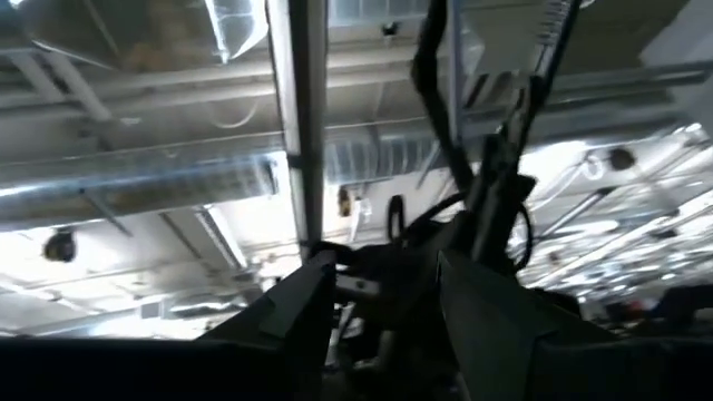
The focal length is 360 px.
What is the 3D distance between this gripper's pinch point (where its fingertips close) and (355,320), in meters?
0.132

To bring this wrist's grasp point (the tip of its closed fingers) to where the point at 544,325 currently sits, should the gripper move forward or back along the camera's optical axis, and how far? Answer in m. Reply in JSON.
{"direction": "back", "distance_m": 0.048}

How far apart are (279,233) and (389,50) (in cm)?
285.0

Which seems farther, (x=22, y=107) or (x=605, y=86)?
(x=605, y=86)

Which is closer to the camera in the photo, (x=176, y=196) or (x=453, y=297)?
(x=453, y=297)

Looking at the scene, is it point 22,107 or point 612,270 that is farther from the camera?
point 612,270

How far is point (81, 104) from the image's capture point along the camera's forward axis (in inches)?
98.66

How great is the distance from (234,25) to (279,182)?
168.9 cm

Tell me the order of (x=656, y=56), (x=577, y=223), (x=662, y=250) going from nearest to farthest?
(x=656, y=56) < (x=577, y=223) < (x=662, y=250)

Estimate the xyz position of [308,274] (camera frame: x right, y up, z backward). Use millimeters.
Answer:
(-12, -17, -85)

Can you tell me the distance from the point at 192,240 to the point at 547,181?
179.43 inches

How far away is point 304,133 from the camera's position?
80.40 inches

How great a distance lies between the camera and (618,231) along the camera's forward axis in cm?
558.3

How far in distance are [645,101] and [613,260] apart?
12.795 feet

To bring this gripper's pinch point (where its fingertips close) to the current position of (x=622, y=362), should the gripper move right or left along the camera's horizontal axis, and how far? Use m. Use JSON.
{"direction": "right", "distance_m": 0.021}

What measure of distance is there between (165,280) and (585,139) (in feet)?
19.023

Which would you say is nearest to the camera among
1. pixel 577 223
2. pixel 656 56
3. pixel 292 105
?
pixel 292 105

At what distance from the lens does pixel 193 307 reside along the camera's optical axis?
6.332 metres

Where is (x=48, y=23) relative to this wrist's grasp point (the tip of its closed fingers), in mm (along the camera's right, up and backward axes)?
(-1329, 783, -1411)

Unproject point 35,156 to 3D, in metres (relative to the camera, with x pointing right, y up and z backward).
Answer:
(-2.543, 0.370, -2.805)

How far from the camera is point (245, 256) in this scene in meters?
5.315

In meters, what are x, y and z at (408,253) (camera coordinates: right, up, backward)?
(0.031, -0.031, -0.229)

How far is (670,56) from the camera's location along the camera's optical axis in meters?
3.016

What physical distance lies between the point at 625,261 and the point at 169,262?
754.0 cm

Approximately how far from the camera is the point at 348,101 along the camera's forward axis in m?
2.954

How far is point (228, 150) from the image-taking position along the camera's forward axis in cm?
310.2

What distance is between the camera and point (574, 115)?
348.6cm
